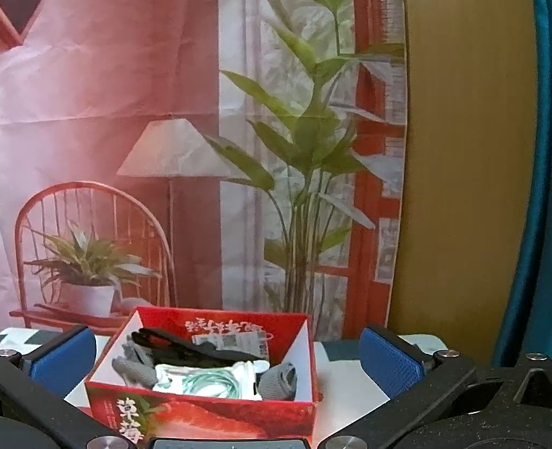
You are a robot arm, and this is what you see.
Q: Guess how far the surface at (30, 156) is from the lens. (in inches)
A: 32 inches
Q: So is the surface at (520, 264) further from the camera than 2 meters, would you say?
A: nope
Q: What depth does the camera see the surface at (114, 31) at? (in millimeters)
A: 757 millimeters
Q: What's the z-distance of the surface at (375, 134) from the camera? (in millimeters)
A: 836 millimeters
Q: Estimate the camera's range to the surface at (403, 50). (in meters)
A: 0.79 meters
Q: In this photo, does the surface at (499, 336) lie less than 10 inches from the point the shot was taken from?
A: nope
